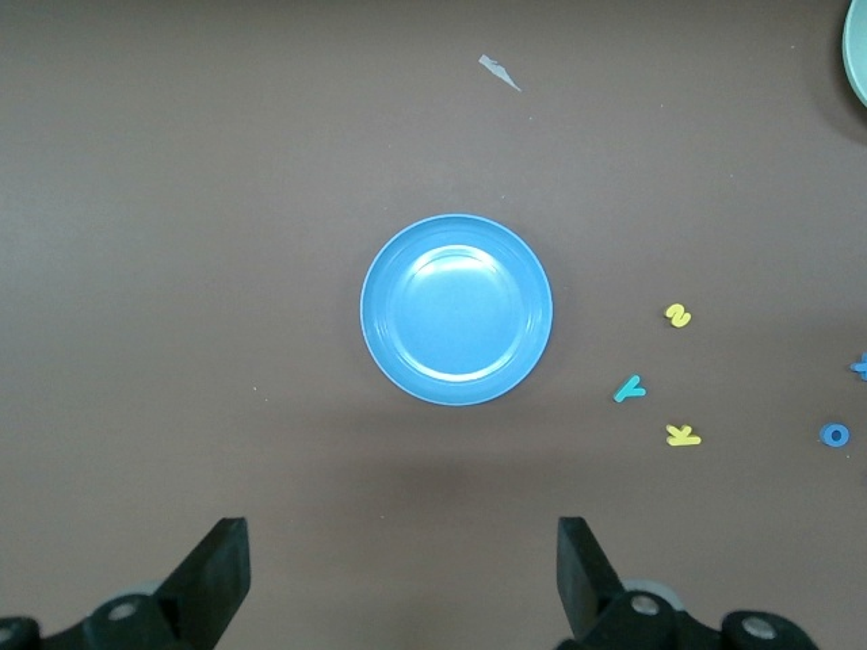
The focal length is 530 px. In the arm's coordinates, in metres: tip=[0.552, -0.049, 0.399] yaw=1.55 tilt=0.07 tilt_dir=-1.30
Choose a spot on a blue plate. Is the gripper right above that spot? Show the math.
Blue plate: pixel (455, 291)
Spot straight below the gripper: (454, 348)
Gap right in the picture ~ 0.002 m
Gap up in the picture ~ 0.060 m
Picture right, in the arm's axes = (cos(yaw), sin(yaw)) = (cos(1.55), sin(1.55)) = (0.021, 1.000)
Picture up, in the arm's axes = (-sin(yaw), cos(yaw)) = (-1.000, 0.021)
Move = gap right * picture right + gap up * picture up = 0.002 * (0.021, 1.000) + 0.060 * (-1.000, 0.021) = (-0.060, 0.003) m
Goal = tip + move = (0.552, -0.049) + (-0.060, 0.003) = (0.492, -0.046) m
Distance to move = sqrt((-0.060)**2 + 0.003**2) = 0.060 m
Lined up (within 0.02 m)? 0.060 >= 0.02, so no
